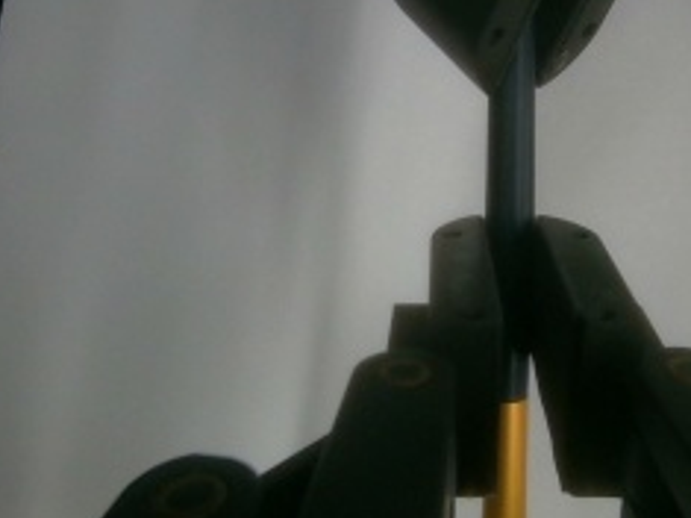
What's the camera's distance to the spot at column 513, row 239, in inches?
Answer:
Close to 3.7 in.
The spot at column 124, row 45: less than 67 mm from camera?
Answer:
Nope
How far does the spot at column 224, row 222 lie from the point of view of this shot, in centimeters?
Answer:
It's about 16.7 cm away.
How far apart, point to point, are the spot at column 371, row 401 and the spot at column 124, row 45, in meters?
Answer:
It's about 0.125 m.
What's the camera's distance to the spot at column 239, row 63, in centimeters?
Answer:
Somewhere near 16.3 cm.
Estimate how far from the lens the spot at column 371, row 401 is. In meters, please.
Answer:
0.066 m, roughly.
